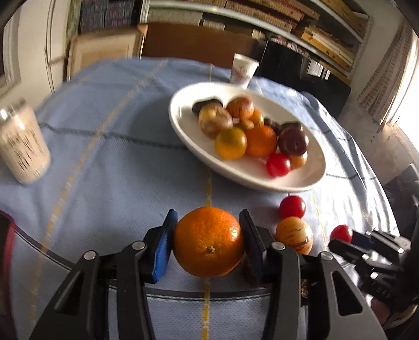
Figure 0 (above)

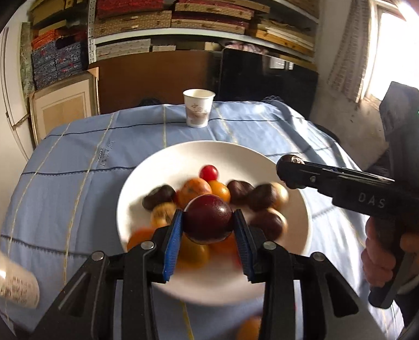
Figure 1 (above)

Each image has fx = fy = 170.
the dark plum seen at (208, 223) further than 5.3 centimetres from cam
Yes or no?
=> Yes
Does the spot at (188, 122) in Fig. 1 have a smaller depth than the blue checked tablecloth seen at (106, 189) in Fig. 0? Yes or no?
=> No
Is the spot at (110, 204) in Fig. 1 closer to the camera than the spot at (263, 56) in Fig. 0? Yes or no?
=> Yes
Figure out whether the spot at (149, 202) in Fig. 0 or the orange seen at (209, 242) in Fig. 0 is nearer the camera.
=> orange seen at (209, 242) in Fig. 0
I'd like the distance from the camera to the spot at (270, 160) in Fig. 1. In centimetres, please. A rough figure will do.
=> 28
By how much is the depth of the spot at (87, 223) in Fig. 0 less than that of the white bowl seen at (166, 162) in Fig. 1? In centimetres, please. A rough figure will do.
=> 14
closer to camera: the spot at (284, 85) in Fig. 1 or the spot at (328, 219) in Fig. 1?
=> spot at (328, 219) in Fig. 1
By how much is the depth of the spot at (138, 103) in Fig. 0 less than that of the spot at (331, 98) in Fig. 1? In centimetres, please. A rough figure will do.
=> 90
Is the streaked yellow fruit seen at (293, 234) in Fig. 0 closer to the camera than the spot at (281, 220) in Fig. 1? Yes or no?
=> Yes
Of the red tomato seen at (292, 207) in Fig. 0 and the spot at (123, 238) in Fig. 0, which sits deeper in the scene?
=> red tomato seen at (292, 207) in Fig. 0
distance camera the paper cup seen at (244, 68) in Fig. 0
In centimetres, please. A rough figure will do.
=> 38
